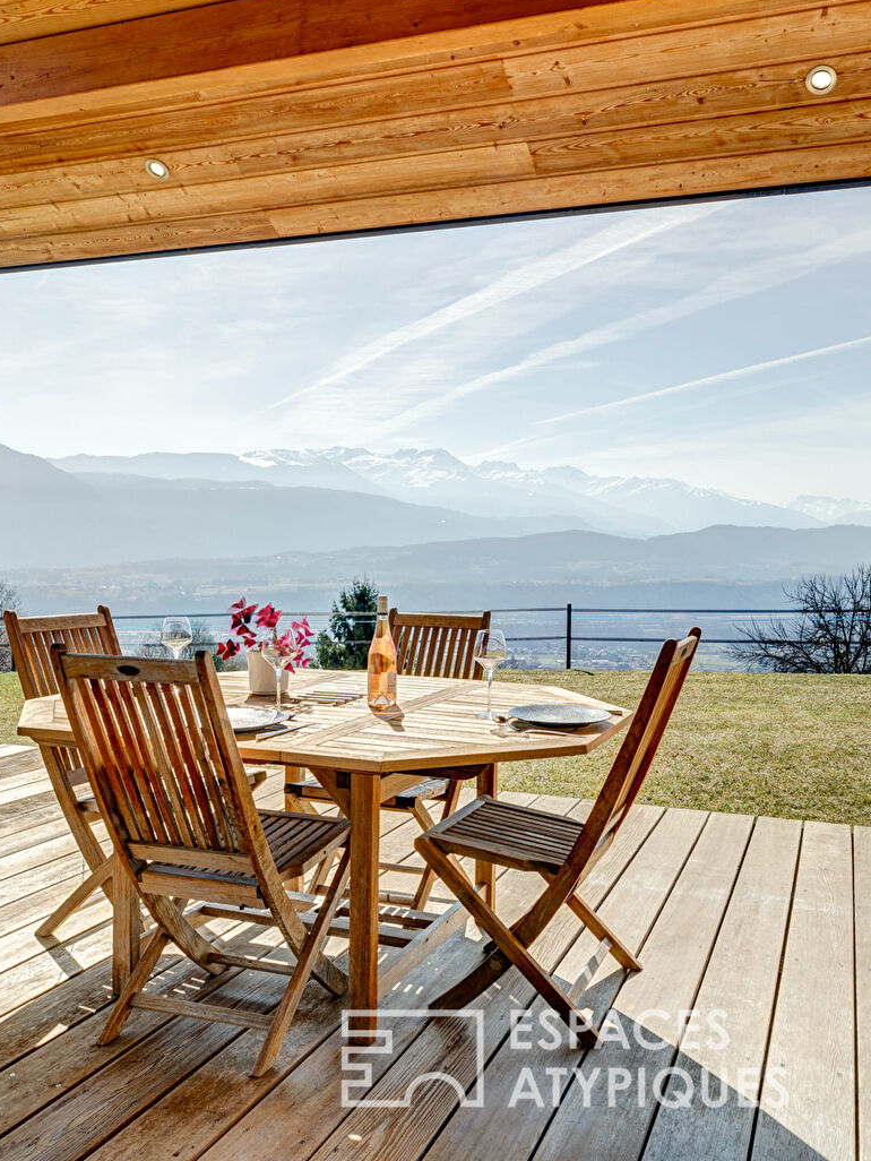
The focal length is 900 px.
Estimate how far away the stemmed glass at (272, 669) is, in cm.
260.9
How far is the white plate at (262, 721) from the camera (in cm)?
224.4
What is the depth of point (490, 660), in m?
2.588
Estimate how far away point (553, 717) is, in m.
2.277
